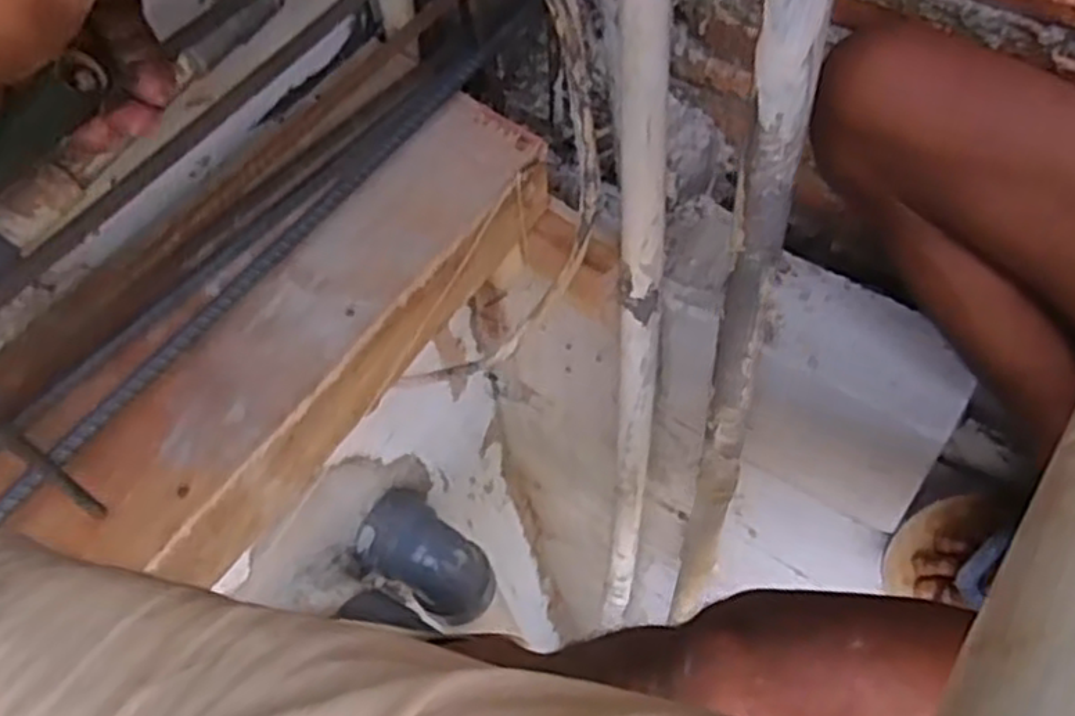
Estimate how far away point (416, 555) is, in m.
0.999
